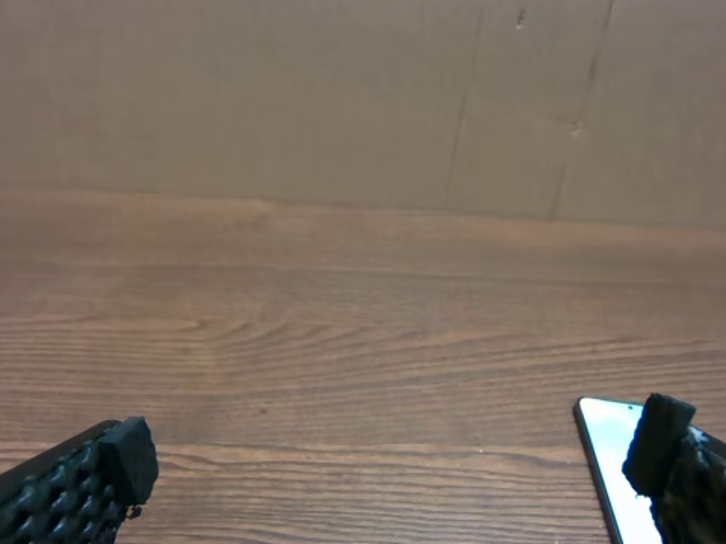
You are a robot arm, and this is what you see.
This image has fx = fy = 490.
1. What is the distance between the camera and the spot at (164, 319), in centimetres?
approx. 39 centimetres
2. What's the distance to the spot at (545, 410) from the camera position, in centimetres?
approx. 34 centimetres
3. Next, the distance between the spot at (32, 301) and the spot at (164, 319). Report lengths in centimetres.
approx. 11 centimetres
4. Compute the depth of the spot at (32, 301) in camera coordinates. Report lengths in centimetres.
approx. 40 centimetres
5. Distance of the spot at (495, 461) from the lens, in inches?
approx. 12 inches
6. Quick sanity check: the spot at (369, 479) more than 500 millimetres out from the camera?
no
